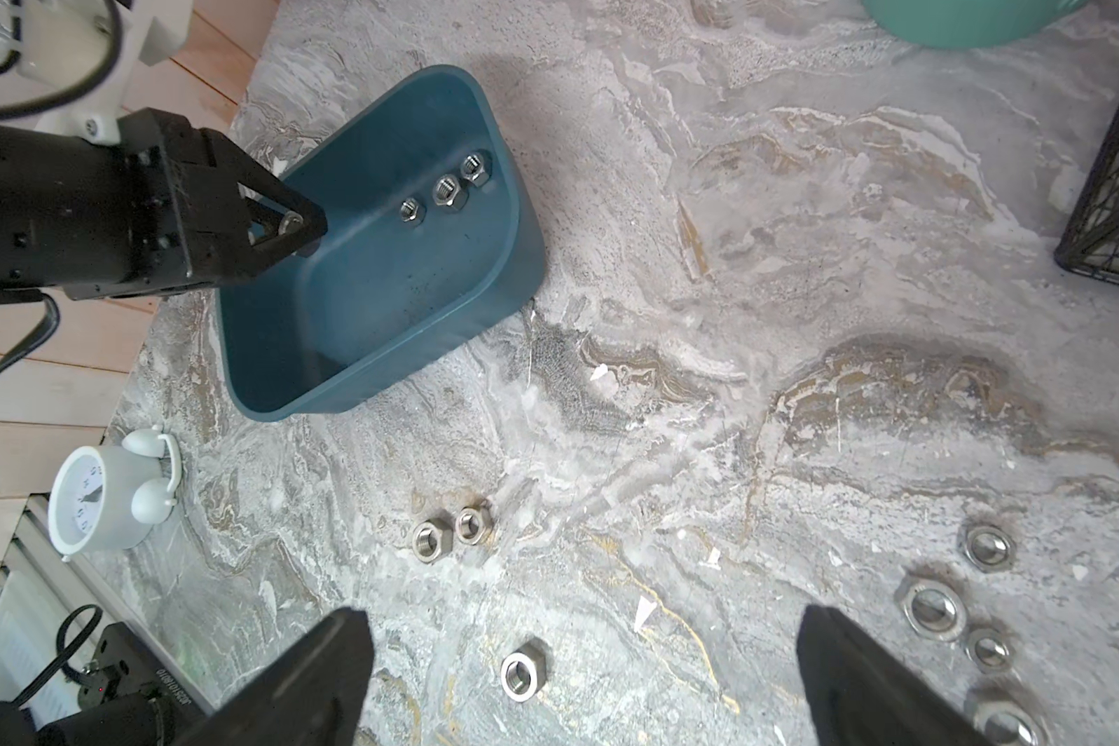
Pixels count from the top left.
The side of the image the dark teal storage box at (356, 315) must move toward to reach the white alarm clock is the left.
Looking at the image, the nut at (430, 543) is positioned relative to the dark teal storage box at (356, 315) in this vertical direction: down.
With respect to the white alarm clock, the nut is positioned to the right in the frame.
In image terms, the vertical direction the dark teal storage box at (356, 315) must move to reach the white alarm clock is down.
